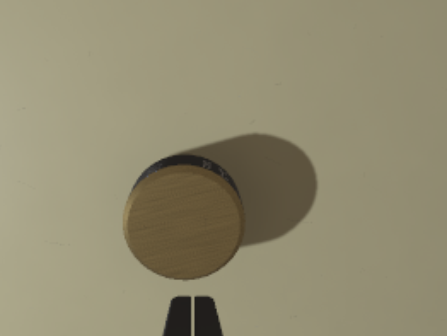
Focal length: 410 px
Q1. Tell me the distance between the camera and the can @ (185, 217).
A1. roughly 11.1 inches

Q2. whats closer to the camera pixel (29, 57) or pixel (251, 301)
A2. pixel (29, 57)

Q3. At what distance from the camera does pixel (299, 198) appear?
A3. roughly 12.6 inches

